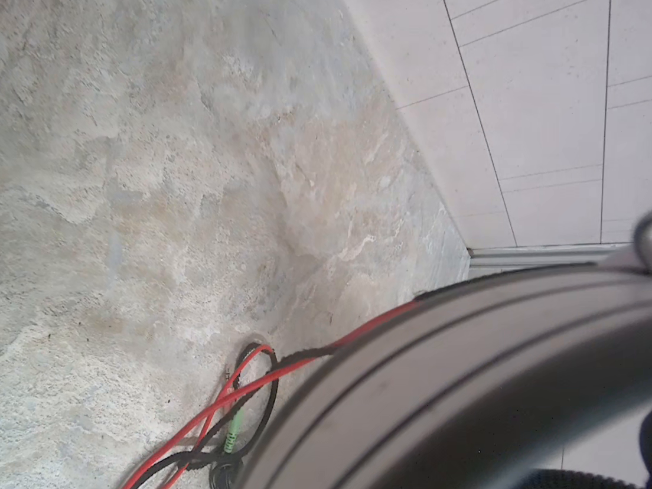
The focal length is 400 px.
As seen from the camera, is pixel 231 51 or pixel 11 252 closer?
pixel 11 252

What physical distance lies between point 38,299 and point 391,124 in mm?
472

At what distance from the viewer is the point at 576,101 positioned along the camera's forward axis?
59.6 cm

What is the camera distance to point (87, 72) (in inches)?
7.79

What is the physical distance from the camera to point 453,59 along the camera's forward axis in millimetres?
552

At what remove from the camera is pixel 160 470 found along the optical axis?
0.721 ft

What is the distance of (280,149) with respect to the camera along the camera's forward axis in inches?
13.79

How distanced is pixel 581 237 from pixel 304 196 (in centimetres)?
68.0

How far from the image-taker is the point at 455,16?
1.655ft

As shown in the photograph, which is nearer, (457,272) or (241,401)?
(241,401)

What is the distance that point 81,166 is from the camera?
190mm

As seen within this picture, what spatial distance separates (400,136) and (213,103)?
34.8cm

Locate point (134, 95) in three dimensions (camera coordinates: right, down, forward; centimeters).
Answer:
(-11.1, -8.1, 22.3)

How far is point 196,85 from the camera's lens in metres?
0.268

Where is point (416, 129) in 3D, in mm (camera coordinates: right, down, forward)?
(118, -150, 662)

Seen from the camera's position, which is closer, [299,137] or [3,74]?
[3,74]

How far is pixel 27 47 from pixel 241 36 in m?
0.165

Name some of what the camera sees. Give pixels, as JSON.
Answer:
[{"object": "band", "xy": [439, 424]}]
